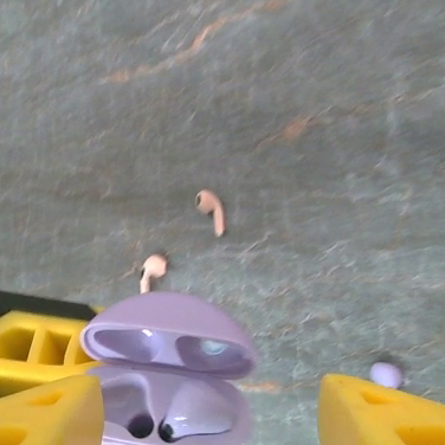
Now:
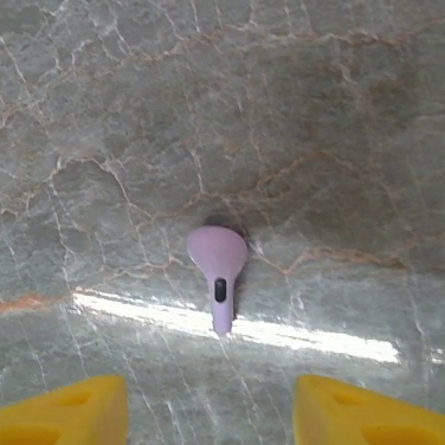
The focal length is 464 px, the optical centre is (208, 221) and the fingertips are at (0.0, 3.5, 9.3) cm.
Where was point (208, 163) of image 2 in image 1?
[387, 333]
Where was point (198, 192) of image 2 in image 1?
[379, 346]
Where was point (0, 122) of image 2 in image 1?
[282, 291]
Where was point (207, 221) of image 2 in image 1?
[381, 362]
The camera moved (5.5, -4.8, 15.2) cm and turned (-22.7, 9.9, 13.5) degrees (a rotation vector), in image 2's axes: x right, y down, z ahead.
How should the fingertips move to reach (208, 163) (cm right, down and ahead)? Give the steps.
In image 1: (387, 333)
Lens distortion: small
With the camera's turn undone = (387, 333) rotated by (22.7, -9.9, -13.5) degrees = (298, 113)
Parallax in x = 298 − 208 = 90 px
Pixels from centre = 298 − 208 = 90 px
Depth = (focal length × move right − pixels from centre × move ahead) / parallax = (464 × 5.5 − 90 × 15.2) / 90 = (2552 − 1368) / 90 = 1184 / 90 = 13.2 cm
Right of the camera = (x − centre x) × depth / focal length = (208 − 208) × 13.2 / 464 = 0.0 cm
Down from the camera = (y − centre y) × depth / focal length = (163 − 221) × 13.2 / 464 = -1.6 cm
Offset = (right, down, depth) − fingertips = (0.0, -1.6, 13.2) − (0.0, 3.5, 9.3) = (0.0, -5.1, 3.9) cm
Between the fingers? no
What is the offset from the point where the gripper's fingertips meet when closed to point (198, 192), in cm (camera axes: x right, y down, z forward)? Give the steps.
In image 1: (379, 346)
Lens distortion: small
With the camera's turn undone = (379, 346) rotated by (22.7, -9.9, -13.5) degrees = (293, 127)
Parallax in x = 293 − 198 = 95 px
Pixels from centre = 293 − 208 = 85 px
Depth = (focal length × move right − pixels from centre × move ahead) / parallax = (464 × 5.5 − 85 × 15.2) / 95 = (2552 − 1292) / 95 = 1260 / 95 = 13.3 cm
Right of the camera = (x − centre x) × depth / focal length = (198 − 208) × 13.3 / 464 = -0.3 cm
Down from the camera = (y − centre y) × depth / focal length = (192 − 221) × 13.3 / 464 = -0.8 cm
Offset = (right, down, depth) − fingertips = (-0.3, -0.8, 13.3) − (0.0, 3.5, 9.3) = (-0.3, -4.3, 4.0) cm
Between the fingers? no
